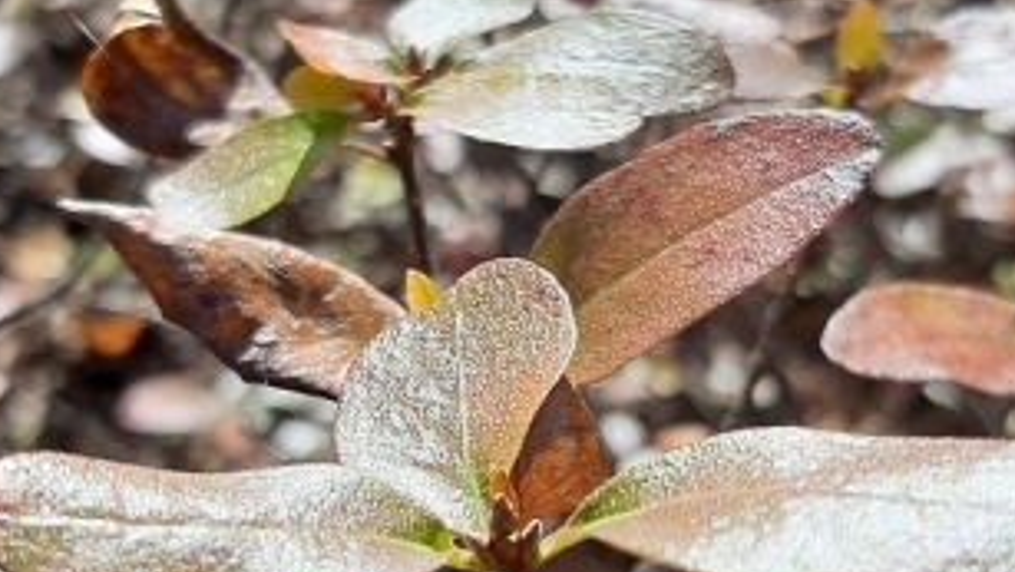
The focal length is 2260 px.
Measure the straight-line distance from the rosette of leaves located at <547, 490> to the reddish leaf located at <900, 530>. Answer in mm. A rough figure will do. Format: JSON
=> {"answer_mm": 30}
What depth does the camera see the rosette of leaves located at <547, 490> at (mm)? A rough figure will do. Format: JSON
=> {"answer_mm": 164}
What's the camera depth reading for the reddish leaf located at <900, 530> (mm)? A rough figure will do. Format: JSON
=> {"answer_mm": 145}
